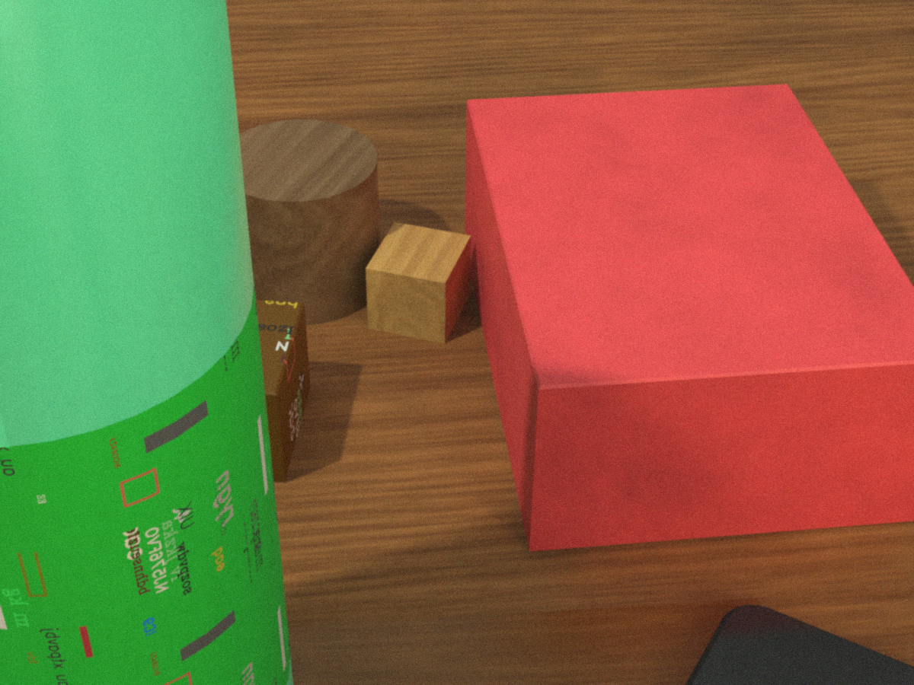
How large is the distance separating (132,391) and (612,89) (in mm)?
468

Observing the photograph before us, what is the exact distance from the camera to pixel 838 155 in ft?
2.10

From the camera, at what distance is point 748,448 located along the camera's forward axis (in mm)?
431

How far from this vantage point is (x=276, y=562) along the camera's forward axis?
331 mm

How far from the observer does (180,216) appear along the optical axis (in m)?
0.25

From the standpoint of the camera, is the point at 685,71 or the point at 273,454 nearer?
the point at 273,454

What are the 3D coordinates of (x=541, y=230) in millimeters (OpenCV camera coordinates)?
(28, -37, 469)

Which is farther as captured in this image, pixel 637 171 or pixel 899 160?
pixel 899 160

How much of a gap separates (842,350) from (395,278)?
169 mm

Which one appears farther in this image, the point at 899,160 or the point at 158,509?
the point at 899,160

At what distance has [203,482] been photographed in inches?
11.15

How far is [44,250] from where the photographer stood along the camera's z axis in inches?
9.15

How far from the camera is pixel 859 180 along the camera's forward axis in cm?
62.3

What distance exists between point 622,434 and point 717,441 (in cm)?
3.0

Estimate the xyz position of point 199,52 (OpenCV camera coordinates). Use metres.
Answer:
(-0.043, -0.049, 0.239)

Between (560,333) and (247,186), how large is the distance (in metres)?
0.15

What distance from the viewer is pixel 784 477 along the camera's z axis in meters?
0.44
